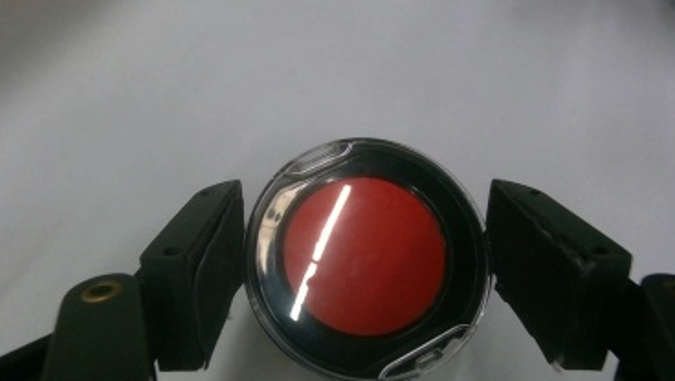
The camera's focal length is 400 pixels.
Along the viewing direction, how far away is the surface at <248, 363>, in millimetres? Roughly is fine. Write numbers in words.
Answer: One hundred twenty-three millimetres
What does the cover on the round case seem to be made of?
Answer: Clear plastic
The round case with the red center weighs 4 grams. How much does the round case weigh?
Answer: 4 grams
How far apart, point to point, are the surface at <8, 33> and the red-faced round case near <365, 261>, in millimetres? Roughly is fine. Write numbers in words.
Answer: One hundred ninety millimetres
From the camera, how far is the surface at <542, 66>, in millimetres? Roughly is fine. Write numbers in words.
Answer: Two hundred millimetres
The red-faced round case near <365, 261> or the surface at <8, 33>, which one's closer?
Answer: The red-faced round case near <365, 261>
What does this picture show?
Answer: A round black case with a clear cover and a red center sits between two black gripper fingers, above a plain whitish surface.
